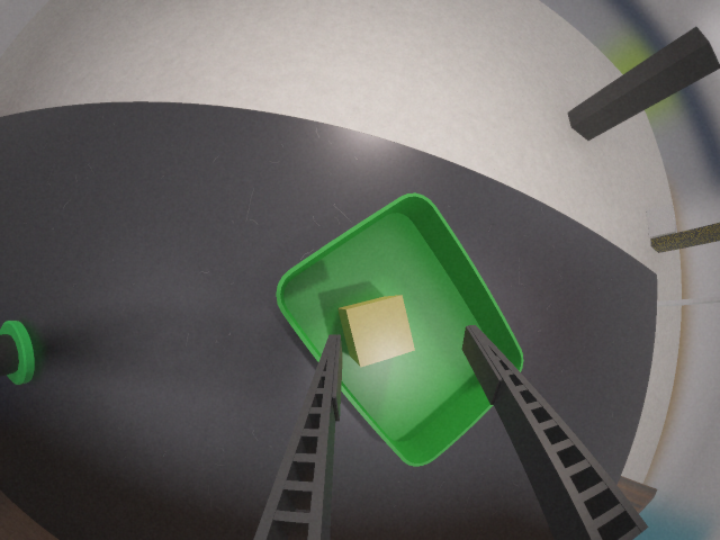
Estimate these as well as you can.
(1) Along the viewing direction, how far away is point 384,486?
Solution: 26.6 centimeters
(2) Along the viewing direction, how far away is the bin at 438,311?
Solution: 30.1 centimeters
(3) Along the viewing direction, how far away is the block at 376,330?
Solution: 23.2 centimeters
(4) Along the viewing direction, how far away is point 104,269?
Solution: 22.6 centimeters
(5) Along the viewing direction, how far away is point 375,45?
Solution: 121.8 centimeters
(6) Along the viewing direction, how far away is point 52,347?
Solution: 19.2 centimeters
